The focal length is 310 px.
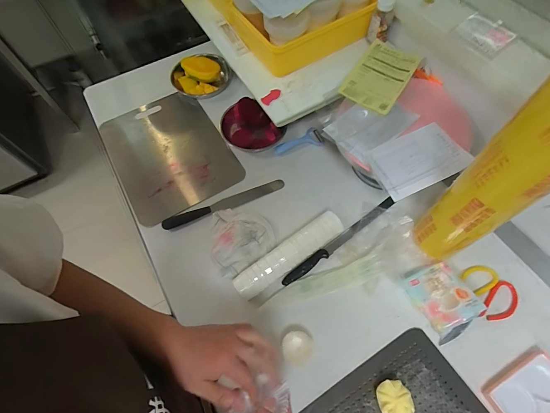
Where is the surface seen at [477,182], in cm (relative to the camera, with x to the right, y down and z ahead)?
(32.1, -3.8, 48.6)

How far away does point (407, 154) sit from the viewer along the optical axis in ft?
2.19

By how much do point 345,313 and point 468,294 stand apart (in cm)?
24.8

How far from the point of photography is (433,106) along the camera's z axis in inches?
28.16

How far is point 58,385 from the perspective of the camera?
0.24 m

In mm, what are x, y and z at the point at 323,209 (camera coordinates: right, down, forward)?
(123, 7, 768)

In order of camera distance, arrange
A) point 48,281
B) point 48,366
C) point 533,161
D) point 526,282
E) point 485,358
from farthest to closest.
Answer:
1. point 526,282
2. point 485,358
3. point 533,161
4. point 48,281
5. point 48,366

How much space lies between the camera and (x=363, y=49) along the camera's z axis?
0.80 metres

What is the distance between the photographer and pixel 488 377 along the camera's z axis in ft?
1.93

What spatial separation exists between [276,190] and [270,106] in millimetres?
212

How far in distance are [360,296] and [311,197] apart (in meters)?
0.27

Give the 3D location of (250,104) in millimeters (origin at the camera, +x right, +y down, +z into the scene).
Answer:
(-71, -289, 872)

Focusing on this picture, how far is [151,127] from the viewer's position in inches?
36.48

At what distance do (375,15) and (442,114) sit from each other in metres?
0.30

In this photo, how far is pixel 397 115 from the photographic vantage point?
71.4cm

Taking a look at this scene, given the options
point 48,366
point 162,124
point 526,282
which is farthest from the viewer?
point 162,124

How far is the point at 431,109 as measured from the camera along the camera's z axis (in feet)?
2.33

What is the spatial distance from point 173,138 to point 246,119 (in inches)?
9.05

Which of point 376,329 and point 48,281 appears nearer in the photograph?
point 48,281

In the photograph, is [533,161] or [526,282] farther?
[526,282]

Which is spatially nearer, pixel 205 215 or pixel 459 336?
pixel 459 336

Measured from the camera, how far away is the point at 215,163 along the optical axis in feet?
2.86

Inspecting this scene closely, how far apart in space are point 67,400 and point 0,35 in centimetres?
200.2
